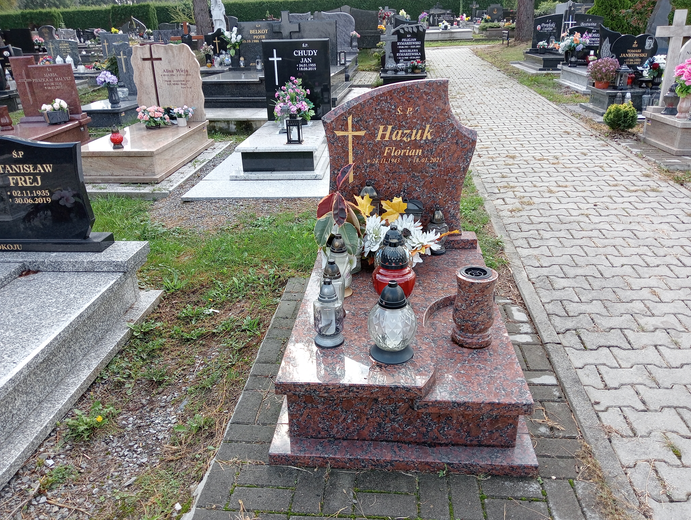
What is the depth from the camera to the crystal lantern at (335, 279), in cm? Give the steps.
Opposite edges: (326, 263), (343, 300)
Real size across the view: about 16.0 cm
Size in the image = sqrt((343 - 326)^2 + (300 - 263)^2) = 41 px
Focal length: about 560 px
Depth = focal length * real size / size in the image = 560 * 16.0 / 41 = 218.5 cm
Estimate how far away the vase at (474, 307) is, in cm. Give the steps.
Opposite edges: (477, 265), (469, 348)
Real size across the view: about 31.2 cm
Size in the image = sqrt((477 - 469)^2 + (348 - 265)^2) = 83 px
Depth = focal length * real size / size in the image = 560 * 31.2 / 83 = 210.5 cm
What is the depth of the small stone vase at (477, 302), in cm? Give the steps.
Opposite edges: (477, 265), (469, 348)
Real size across the view: about 31.1 cm
Size in the image = sqrt((477 - 469)^2 + (348 - 265)^2) = 83 px
Depth = focal length * real size / size in the image = 560 * 31.1 / 83 = 209.8 cm
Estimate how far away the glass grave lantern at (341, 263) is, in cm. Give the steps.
Opposite edges: (332, 241), (352, 292)
Real size across the view: about 23.1 cm
Size in the image = sqrt((352 - 332)^2 + (292 - 241)^2) = 55 px
Depth = focal length * real size / size in the image = 560 * 23.1 / 55 = 235.2 cm
